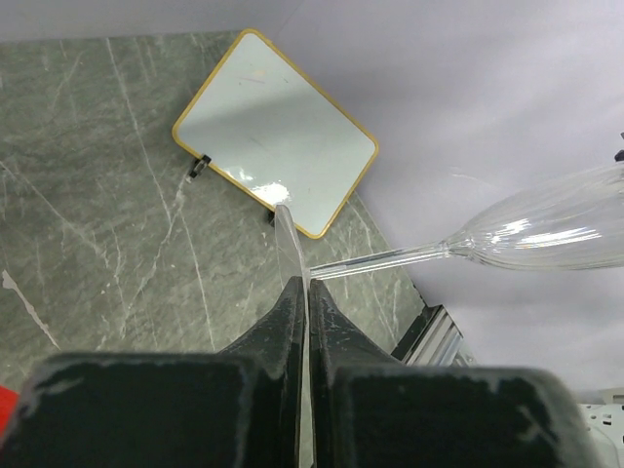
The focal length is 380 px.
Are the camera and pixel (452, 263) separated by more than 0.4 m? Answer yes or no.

Yes.

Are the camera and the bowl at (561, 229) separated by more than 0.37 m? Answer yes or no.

No.

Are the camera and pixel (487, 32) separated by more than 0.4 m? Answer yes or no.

Yes.

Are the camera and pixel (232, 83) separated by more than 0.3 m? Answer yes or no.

Yes.

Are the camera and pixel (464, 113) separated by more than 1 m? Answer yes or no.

No.

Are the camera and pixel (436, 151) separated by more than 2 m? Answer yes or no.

No.

